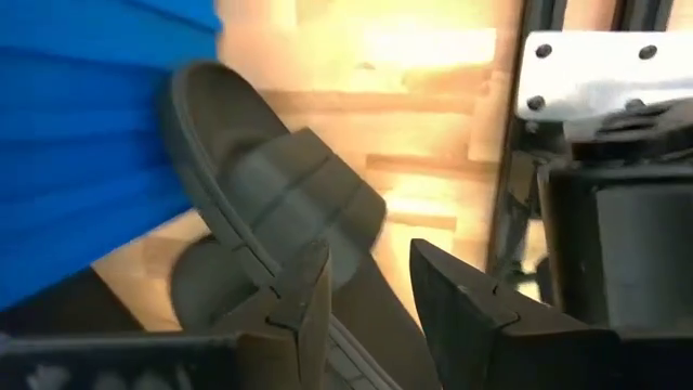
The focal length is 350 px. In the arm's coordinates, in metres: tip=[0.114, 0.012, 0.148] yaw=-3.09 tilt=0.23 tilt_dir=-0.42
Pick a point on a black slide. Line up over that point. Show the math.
Black slide: pixel (275, 200)
Spot straight below the gripper: (403, 163)
Gap right in the image ≈ -0.058 m
Gap up in the image ≈ -0.004 m
Image right, in the arm's axes = (cos(yaw), sin(yaw)) = (cos(-3.09), sin(-3.09)) = (-0.999, -0.052)
Image up, in the arm's axes = (-sin(yaw), cos(yaw)) = (0.052, -0.999)
Move = gap right * image right + gap up * image up = -0.058 * (-0.999, -0.052) + (-0.004) * (0.052, -0.999) = (0.058, 0.007) m
Target = tip + move = (0.114, 0.012) + (0.058, 0.007) = (0.172, 0.019) m
Length of the move = sqrt(0.058^2 + 0.007^2) = 0.058 m
Already lined up (within 0.02 m)? 0.058 >= 0.02, so no
